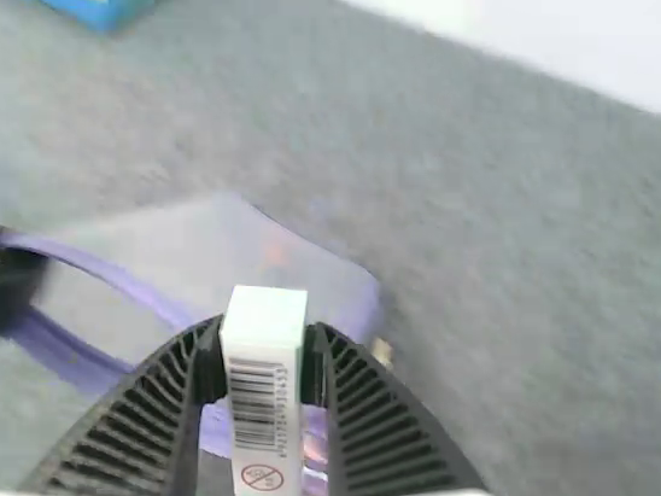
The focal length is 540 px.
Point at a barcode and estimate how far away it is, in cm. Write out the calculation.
Pixel: (262, 421)
Edge pixels: (230, 405), (276, 405)
Size in the image = 276 - 230 = 46 px
Real size ≈ 1.1 cm
Depth = focal length × real size / size in the image = 540 × 1.1 / 46 = 12.9 cm
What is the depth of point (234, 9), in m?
0.531
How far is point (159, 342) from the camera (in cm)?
35.1
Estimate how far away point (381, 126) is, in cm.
44.3
